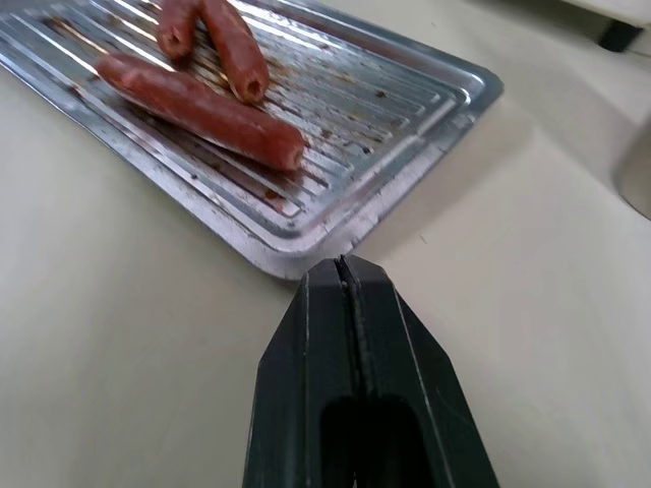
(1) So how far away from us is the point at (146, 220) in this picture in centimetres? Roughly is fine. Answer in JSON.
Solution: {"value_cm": 13}
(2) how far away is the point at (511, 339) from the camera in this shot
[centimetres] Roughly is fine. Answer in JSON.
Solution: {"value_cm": 11}
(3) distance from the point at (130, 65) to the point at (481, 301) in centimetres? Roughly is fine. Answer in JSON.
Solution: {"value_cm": 15}
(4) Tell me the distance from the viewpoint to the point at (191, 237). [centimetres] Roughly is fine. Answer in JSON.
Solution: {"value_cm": 13}
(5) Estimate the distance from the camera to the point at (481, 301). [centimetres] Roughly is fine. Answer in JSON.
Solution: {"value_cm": 12}
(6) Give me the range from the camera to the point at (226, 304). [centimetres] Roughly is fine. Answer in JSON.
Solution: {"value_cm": 11}
